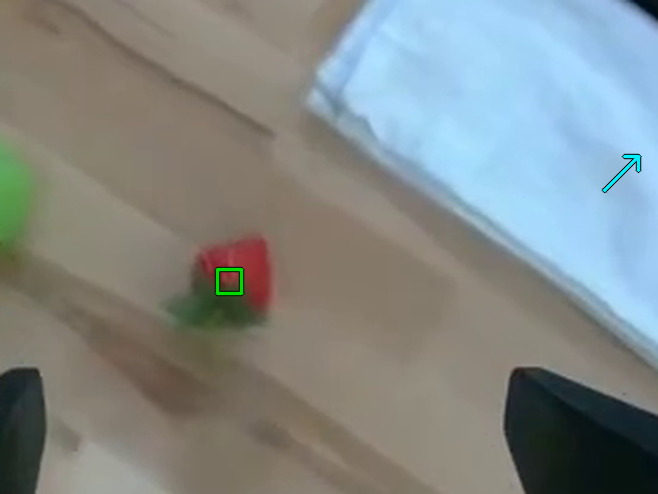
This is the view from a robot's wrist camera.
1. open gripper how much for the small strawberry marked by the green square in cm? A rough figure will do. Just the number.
3
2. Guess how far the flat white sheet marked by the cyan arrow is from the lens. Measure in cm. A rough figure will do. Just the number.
31
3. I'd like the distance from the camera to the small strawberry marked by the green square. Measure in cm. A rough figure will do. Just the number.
28
